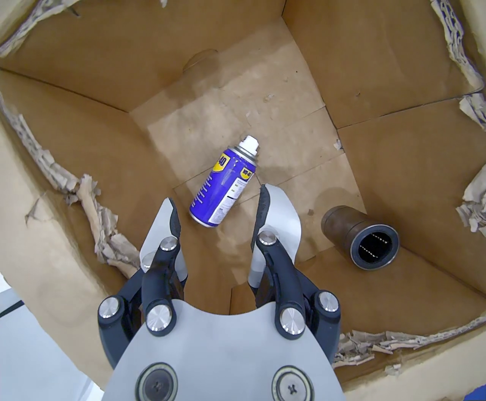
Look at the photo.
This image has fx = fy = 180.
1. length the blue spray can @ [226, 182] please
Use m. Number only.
0.117
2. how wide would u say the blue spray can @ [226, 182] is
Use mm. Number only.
43
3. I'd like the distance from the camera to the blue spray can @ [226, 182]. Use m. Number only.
0.202
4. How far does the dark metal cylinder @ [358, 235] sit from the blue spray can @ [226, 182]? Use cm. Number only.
14.6
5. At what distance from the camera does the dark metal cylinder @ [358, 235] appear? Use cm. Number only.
17.4
